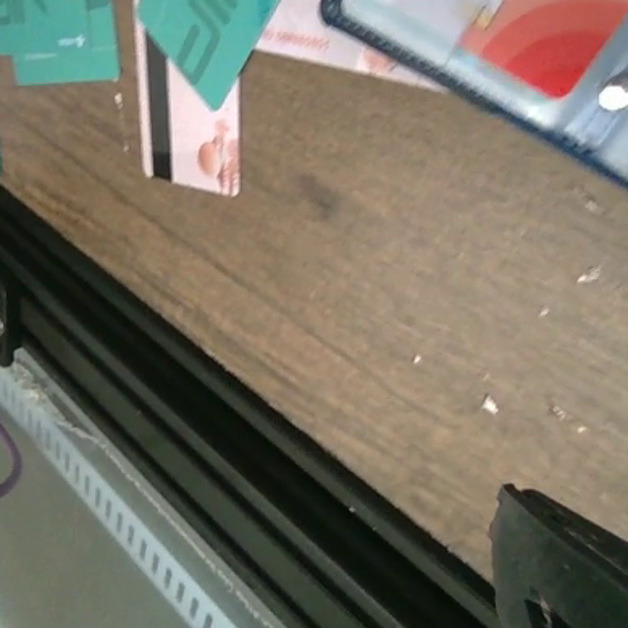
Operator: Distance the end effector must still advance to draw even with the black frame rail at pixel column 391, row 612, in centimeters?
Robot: 9.0cm.
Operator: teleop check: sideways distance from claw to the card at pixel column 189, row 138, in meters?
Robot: Left: 0.016m.
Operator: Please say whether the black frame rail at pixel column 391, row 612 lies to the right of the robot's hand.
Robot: Yes.
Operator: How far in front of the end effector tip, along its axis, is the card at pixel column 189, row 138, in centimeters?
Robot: 16.7cm.
